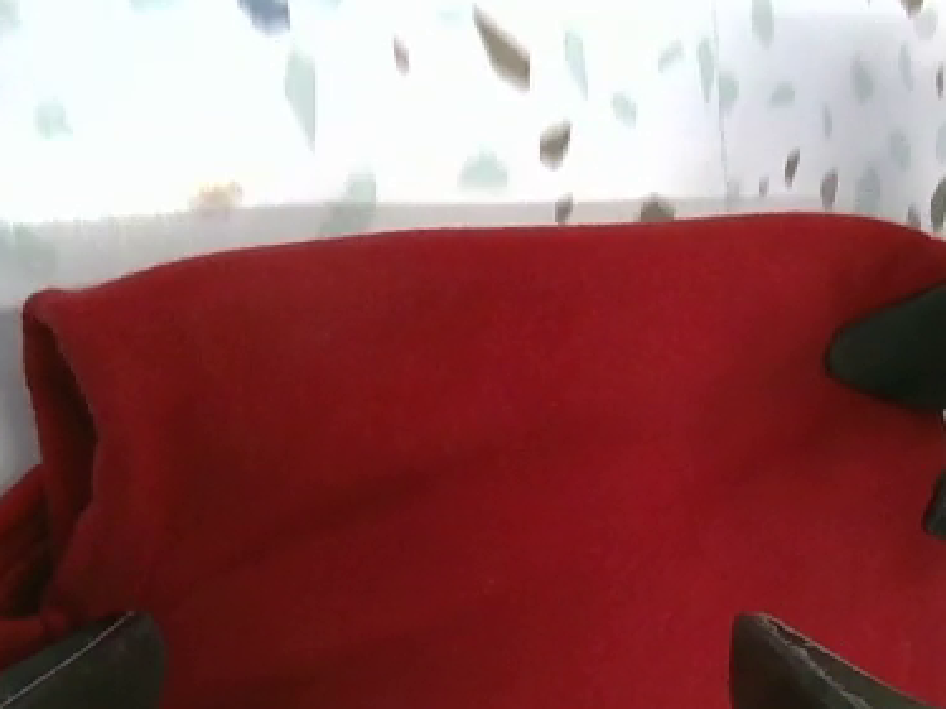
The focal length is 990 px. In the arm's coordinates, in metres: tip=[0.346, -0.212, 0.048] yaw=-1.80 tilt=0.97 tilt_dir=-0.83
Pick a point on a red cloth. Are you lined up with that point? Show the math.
Red cloth: pixel (445, 500)
Going straight down, the gripper lands at: (336, 601)
Offset right in the picture ≈ 0.023 m
Offset up in the picture ≈ 0.016 m
Picture right, in the arm's axes = (cos(yaw), sin(yaw)) = (cos(-1.80), sin(-1.80)) = (-0.227, -0.974)
Picture up, in the arm's axes = (-sin(yaw), cos(yaw)) = (0.974, -0.227)
Move = offset right × picture right + offset up × picture up = 0.023 × (-0.227, -0.974) + 0.016 × (0.974, -0.227) = (0.010, -0.026) m
Goal = tip + move = (0.346, -0.212) + (0.010, -0.026) = (0.356, -0.238) m
Length of the move = √(0.010² + (-0.026)²) = 0.028 m
Lined up (within 0.02 m)? 0.028 ≥ 0.02, so no
